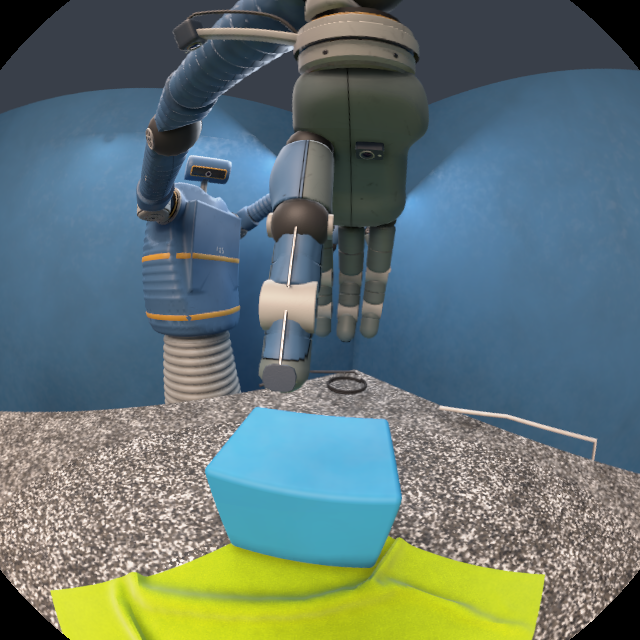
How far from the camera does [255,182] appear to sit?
1511 mm

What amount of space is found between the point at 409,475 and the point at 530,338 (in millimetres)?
1171

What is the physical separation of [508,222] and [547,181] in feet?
1.21

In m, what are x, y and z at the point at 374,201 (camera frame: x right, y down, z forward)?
(0.049, -0.107, 0.200)

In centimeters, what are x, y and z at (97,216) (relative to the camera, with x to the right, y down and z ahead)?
(-136.3, -63.4, 95.9)

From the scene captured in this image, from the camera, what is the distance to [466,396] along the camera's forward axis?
1329 millimetres

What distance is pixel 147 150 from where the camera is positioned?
0.32 metres

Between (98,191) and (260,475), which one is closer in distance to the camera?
(260,475)

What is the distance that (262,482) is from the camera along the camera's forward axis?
0.601 feet

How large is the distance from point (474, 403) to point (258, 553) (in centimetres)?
152.3

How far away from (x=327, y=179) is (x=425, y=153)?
6.078 feet

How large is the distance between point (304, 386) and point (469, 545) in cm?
65.0

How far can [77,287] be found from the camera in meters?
0.96

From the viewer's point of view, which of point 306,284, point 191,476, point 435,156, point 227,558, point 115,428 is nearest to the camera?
point 306,284

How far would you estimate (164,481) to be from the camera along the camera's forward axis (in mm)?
303

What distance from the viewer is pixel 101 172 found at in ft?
2.94

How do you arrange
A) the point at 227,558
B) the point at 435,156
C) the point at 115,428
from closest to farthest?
the point at 227,558
the point at 115,428
the point at 435,156

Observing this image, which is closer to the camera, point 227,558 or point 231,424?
point 227,558

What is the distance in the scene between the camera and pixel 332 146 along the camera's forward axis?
0.515ft

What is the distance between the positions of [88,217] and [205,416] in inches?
58.10

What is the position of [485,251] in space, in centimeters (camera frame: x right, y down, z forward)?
(97.8, -40.5, 117.8)

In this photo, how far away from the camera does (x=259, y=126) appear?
1.42m
